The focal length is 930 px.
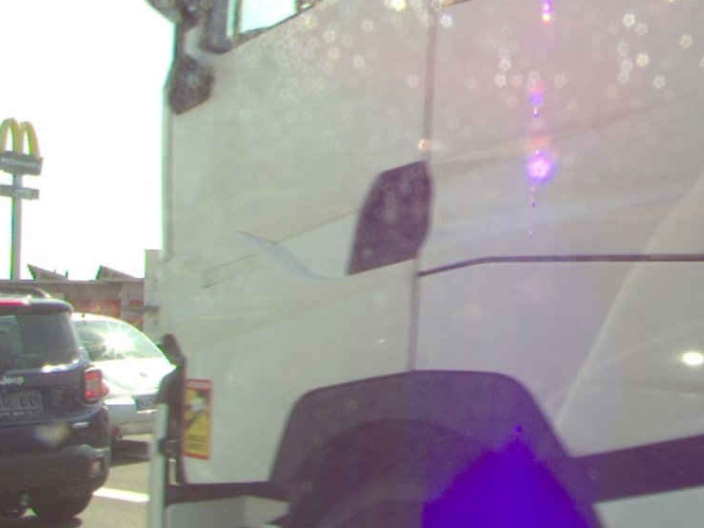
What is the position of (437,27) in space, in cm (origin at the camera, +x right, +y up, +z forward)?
(23, 61, 253)

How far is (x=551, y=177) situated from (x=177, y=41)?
54.6 inches

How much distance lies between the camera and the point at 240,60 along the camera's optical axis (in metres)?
2.98

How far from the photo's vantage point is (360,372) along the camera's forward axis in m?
2.60

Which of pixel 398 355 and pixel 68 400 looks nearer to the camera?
pixel 398 355

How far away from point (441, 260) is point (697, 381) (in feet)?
2.50

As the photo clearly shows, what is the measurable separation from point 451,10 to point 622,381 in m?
1.05

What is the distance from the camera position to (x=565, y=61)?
2247mm

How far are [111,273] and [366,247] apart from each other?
44498 mm

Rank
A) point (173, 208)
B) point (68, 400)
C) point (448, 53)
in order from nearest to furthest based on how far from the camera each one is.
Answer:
point (448, 53), point (173, 208), point (68, 400)

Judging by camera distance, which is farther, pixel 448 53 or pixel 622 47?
pixel 448 53

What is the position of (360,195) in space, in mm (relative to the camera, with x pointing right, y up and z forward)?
(32, 186, 2669)

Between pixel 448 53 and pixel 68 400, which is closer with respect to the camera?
pixel 448 53

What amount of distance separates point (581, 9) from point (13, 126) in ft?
203

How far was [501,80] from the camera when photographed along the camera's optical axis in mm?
2369

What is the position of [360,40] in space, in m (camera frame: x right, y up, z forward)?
(0.03, 0.61, 2.68)

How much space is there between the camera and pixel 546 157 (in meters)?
2.30

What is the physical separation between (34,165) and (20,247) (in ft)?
16.2

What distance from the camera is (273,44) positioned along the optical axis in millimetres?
2899

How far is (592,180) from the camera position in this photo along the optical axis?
219 cm

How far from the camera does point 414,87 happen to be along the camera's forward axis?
8.38 ft

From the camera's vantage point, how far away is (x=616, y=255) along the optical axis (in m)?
2.14

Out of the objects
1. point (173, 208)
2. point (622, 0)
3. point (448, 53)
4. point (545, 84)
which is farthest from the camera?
point (173, 208)
